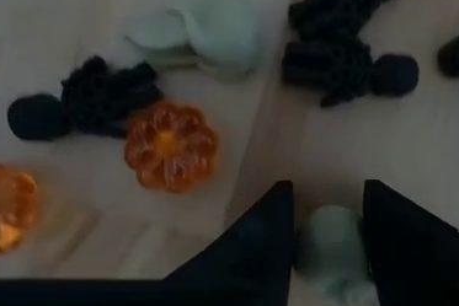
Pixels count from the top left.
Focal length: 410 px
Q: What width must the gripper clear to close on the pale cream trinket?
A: roughly 1.7 centimetres
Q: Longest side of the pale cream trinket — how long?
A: Somewhere around 2.4 centimetres.
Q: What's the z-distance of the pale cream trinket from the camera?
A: I'd estimate 9.2 centimetres.
